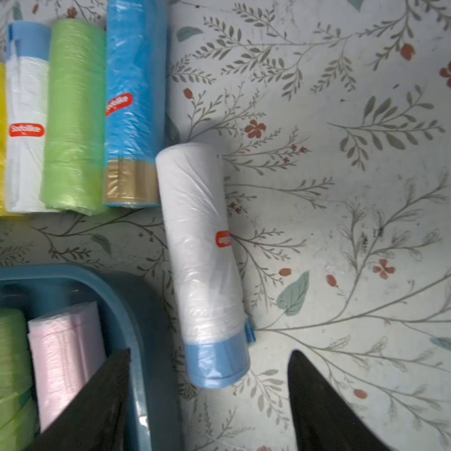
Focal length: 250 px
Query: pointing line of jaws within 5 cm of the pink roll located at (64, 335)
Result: no
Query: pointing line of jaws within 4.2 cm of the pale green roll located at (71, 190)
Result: no
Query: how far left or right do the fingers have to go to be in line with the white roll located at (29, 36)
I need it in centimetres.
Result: 14.6 cm to the left
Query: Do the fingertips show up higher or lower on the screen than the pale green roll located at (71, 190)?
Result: lower
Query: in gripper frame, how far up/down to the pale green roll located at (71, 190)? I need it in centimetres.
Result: 2.5 cm up
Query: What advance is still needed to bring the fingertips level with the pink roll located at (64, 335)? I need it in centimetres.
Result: 6.4 cm
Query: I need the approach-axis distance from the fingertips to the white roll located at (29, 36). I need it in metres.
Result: 0.179 m
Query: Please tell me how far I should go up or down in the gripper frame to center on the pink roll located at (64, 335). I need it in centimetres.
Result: 6.1 cm down
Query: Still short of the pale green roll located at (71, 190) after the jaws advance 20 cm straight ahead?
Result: no
